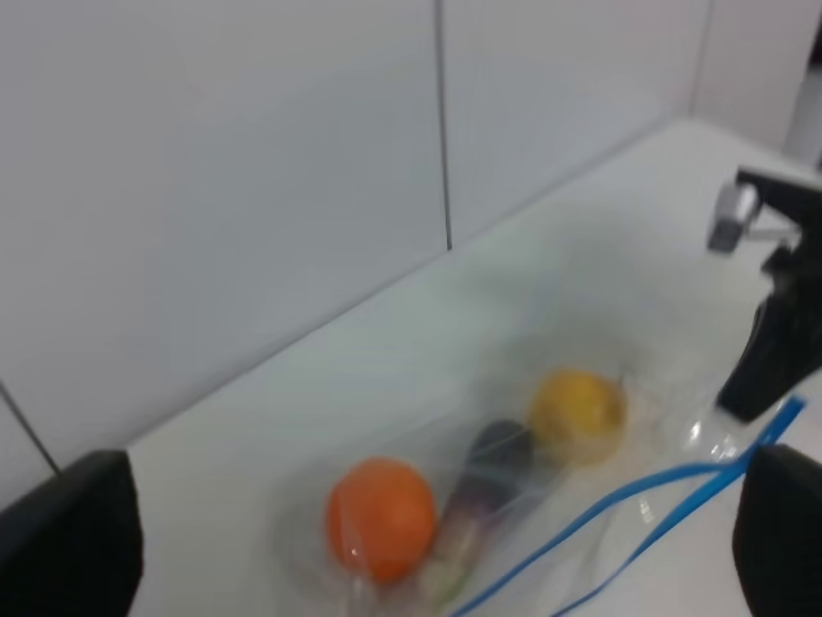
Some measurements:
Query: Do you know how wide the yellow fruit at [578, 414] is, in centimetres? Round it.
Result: 7 cm
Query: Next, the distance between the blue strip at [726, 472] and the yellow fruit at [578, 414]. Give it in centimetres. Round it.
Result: ~11 cm
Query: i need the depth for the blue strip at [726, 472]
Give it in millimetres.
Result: Roughly 574 mm.
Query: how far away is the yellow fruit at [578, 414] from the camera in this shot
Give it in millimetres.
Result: Looks like 613 mm.
